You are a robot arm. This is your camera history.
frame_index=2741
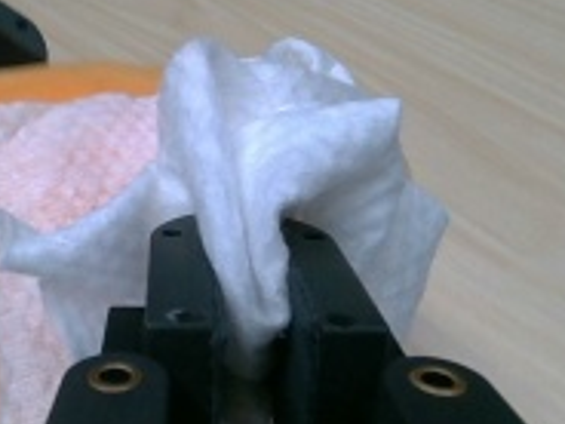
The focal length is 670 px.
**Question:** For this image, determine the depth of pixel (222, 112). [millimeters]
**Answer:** roughly 104 mm

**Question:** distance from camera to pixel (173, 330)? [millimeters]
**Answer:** roughly 71 mm

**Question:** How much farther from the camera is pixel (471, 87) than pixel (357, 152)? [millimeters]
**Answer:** roughly 175 mm

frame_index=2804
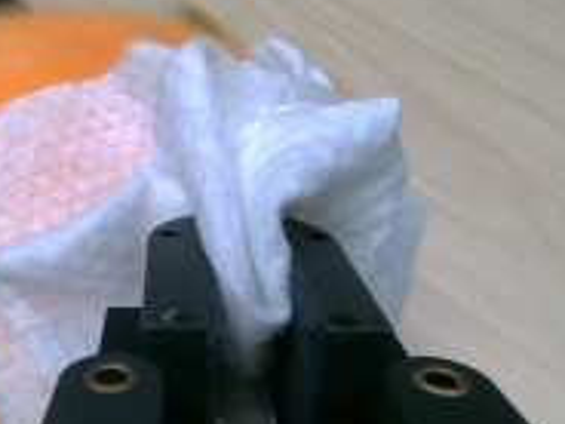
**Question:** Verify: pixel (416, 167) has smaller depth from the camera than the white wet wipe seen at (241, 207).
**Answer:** no

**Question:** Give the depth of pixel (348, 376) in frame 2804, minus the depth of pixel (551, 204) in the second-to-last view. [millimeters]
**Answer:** -163 mm

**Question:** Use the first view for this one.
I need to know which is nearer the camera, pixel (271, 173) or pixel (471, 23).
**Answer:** pixel (271, 173)

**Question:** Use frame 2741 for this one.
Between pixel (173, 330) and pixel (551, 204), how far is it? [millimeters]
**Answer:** roughly 195 mm

